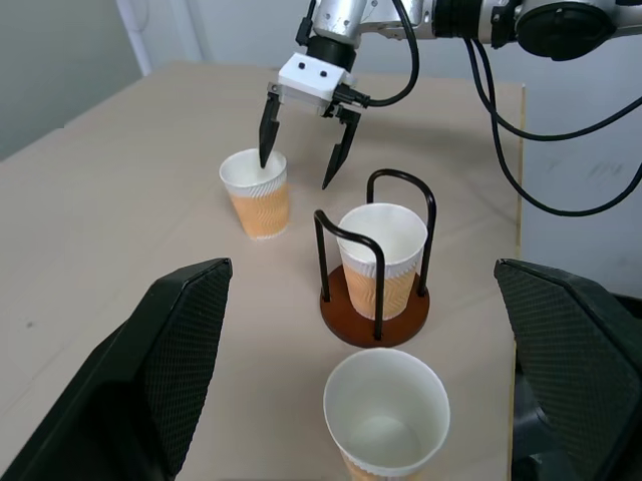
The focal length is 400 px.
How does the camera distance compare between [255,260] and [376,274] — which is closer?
[376,274]

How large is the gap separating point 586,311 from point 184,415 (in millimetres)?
75

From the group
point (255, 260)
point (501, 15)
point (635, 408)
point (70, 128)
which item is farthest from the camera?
point (70, 128)

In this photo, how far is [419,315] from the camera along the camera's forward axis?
35.7 cm

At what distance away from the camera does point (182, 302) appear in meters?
0.072

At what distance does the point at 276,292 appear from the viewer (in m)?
0.403

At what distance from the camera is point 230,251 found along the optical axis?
1.482 feet

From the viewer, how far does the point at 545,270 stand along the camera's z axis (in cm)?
8.6

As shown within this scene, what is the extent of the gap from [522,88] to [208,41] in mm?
756

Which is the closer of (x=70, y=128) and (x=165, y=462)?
(x=165, y=462)

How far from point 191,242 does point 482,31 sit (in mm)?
377

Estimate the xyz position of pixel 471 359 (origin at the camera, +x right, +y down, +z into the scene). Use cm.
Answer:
(12.6, 9.8, 32.9)

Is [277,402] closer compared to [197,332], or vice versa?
[197,332]

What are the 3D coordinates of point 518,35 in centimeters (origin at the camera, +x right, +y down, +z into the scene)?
(17.1, -18.0, 33.9)

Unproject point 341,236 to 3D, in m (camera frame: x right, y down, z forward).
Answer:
(0.015, -0.004, 0.283)

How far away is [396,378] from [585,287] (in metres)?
0.202

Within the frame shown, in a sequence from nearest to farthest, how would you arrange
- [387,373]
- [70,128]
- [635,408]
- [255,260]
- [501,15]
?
[635,408]
[387,373]
[501,15]
[255,260]
[70,128]

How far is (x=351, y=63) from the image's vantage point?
393 mm

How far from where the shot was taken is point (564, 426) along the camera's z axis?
0.245 feet

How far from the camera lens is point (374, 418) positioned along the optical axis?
0.299 m

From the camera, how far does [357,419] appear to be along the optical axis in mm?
291

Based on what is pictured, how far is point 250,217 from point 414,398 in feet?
0.858

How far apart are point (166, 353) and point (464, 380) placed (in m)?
0.304
